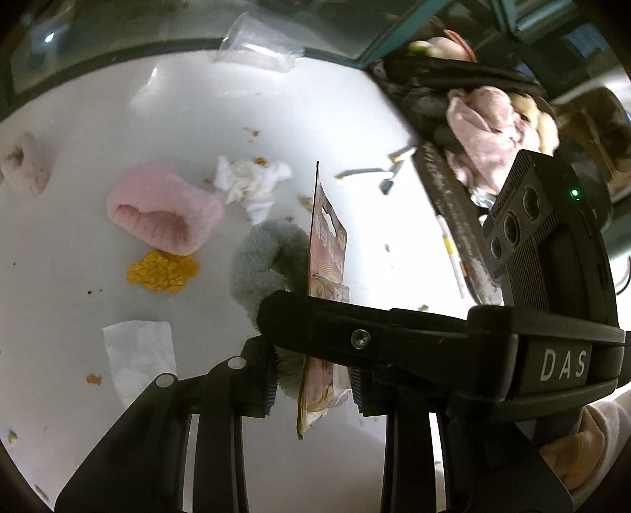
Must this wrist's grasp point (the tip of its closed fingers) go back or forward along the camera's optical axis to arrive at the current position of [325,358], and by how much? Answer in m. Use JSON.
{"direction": "back", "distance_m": 0.064}

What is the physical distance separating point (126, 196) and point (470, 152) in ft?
1.833

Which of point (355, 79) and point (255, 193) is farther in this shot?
point (355, 79)

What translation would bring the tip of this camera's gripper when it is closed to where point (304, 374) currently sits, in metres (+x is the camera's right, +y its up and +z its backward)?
(-0.003, -0.010, 0.045)

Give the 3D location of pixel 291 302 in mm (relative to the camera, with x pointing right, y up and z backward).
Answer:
(-7, -14, -76)

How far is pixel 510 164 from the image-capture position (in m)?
0.345

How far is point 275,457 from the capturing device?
0.166 m

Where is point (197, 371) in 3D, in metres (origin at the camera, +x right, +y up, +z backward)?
(-0.093, -0.093, -0.165)

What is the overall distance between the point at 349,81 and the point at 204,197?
1.541ft

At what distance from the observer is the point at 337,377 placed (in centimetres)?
11.6

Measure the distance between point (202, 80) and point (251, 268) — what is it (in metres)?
0.323

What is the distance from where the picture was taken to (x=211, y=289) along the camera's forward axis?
0.631 ft

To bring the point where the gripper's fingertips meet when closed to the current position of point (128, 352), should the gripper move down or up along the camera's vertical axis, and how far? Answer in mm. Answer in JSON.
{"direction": "down", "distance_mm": 34}

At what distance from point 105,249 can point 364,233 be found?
28.7 cm

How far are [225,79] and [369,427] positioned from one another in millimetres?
495

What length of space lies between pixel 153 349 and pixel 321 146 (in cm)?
31.2

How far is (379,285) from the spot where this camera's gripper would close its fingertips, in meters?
0.178

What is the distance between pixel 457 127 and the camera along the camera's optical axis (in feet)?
1.283

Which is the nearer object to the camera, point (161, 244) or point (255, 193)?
point (161, 244)

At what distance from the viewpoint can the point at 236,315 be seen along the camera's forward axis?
0.645 feet

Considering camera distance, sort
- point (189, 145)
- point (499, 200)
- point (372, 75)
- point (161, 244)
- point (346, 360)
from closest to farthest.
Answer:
point (346, 360) < point (499, 200) < point (161, 244) < point (189, 145) < point (372, 75)

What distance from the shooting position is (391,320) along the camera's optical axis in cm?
6.3

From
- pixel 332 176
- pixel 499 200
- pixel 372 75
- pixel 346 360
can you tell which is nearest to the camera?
pixel 346 360

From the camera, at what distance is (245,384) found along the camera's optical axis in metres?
0.070

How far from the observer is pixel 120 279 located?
0.502ft

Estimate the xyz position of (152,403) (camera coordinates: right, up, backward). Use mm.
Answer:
(-52, -47, -55)

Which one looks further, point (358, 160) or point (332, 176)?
point (358, 160)
